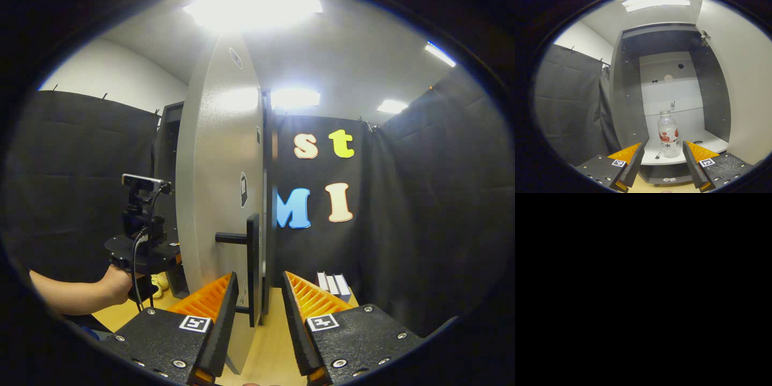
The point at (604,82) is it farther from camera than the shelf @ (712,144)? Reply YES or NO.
YES

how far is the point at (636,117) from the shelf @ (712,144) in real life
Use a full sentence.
The shelf @ (712,144) and the point at (636,117) sit about 384 millimeters from each other.

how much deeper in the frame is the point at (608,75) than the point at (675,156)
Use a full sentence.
Compared with the point at (675,156), the point at (608,75) is farther from the lens by 965 millimeters.

